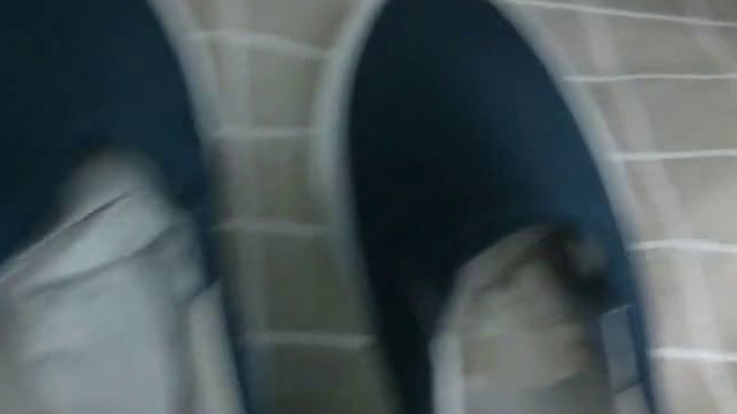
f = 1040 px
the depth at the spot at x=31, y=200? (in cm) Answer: 22.8 cm.
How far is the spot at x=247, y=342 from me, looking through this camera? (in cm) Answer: 29.0 cm.
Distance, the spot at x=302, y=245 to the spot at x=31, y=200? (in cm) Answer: 10.4 cm.
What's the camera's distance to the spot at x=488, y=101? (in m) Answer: 0.291 m.
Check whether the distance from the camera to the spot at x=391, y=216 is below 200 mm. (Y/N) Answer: N.
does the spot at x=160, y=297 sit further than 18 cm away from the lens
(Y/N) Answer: Y.
